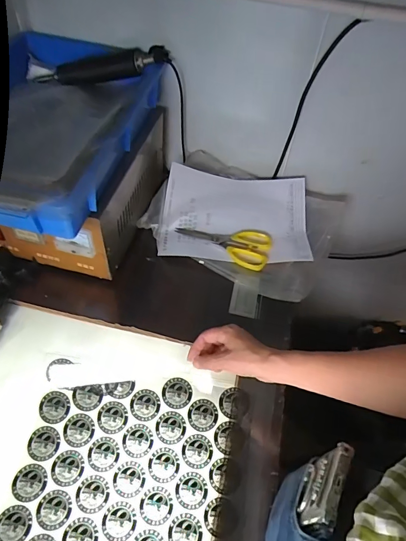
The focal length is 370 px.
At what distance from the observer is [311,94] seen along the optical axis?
0.691 metres

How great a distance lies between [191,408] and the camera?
518 mm

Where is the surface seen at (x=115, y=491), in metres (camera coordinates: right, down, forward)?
(-0.110, 0.277, 0.471)

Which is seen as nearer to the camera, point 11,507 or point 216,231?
point 11,507

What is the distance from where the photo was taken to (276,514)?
439mm

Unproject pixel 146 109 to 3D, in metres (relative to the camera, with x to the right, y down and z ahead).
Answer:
(-0.102, -0.291, 0.679)

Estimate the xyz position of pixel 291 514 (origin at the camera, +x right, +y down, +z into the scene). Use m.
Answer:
(0.092, 0.252, 0.387)

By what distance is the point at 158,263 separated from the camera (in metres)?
0.687

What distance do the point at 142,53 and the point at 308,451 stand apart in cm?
118.2

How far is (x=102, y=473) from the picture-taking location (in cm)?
48.0

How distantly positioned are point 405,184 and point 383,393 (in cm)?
56.0

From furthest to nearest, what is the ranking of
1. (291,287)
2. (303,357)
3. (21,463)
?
(291,287), (21,463), (303,357)

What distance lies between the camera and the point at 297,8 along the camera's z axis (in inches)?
20.96

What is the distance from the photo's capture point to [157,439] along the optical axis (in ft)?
1.650

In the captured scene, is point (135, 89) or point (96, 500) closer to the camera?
point (96, 500)

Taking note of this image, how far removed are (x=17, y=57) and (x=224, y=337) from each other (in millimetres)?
630

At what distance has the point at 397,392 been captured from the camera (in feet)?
1.232

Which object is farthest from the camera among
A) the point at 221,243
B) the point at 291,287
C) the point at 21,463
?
the point at 221,243

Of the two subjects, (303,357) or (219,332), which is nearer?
(303,357)

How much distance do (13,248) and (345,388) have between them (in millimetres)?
549

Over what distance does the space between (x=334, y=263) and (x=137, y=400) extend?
2.040ft

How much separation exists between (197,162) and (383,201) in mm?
416

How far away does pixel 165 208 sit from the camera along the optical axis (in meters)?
0.741
